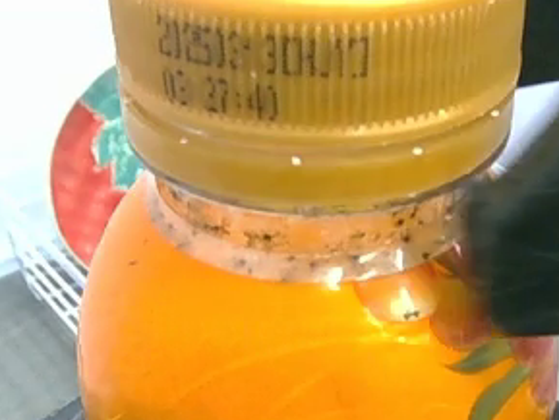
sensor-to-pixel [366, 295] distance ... 7.4 cm.
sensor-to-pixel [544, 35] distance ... 14.3 cm.
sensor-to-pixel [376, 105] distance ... 6.3 cm.
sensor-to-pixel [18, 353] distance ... 62.7 cm.
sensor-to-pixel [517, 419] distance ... 8.2 cm.
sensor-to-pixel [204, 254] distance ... 7.8 cm.
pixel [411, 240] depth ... 7.4 cm.
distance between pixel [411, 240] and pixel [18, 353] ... 60.7 cm.
